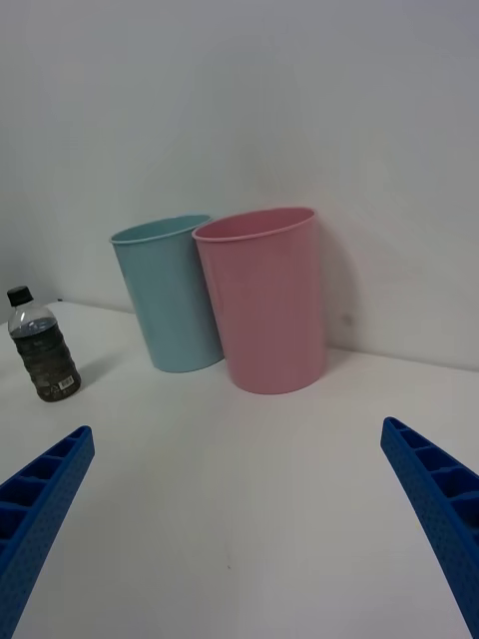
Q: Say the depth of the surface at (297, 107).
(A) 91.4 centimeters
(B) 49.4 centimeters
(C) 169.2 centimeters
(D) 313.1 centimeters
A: (B) 49.4 centimeters
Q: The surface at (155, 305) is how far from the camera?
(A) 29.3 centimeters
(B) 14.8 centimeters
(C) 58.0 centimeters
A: (C) 58.0 centimeters
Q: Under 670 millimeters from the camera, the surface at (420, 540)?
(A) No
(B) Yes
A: (B) Yes
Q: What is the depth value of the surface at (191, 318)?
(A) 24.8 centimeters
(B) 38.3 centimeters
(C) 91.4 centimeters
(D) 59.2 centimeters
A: (D) 59.2 centimeters
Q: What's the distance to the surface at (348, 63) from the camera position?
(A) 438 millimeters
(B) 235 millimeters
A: (A) 438 millimeters
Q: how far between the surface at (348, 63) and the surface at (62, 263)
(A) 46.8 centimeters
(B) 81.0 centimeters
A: (B) 81.0 centimeters
